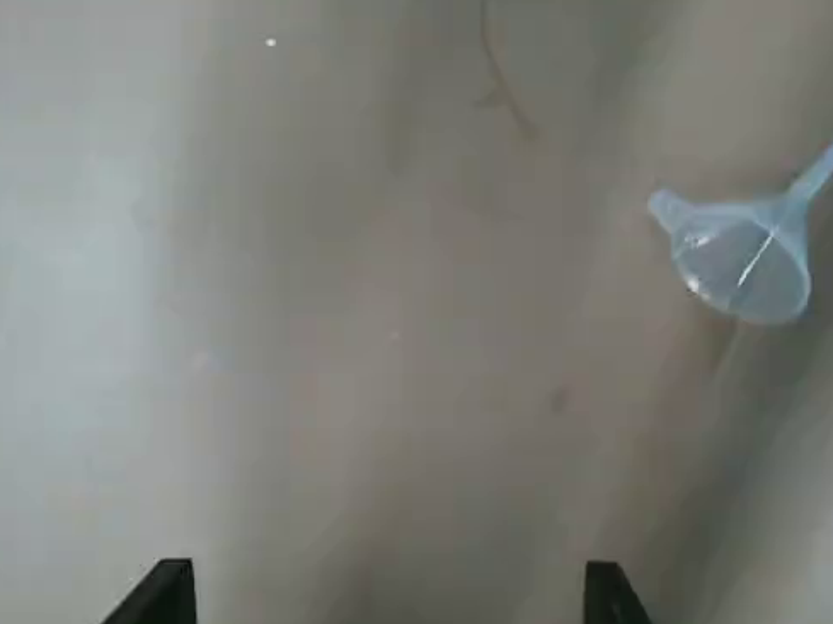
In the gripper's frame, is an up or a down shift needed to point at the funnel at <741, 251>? up
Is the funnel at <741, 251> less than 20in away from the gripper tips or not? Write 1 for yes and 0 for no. 1
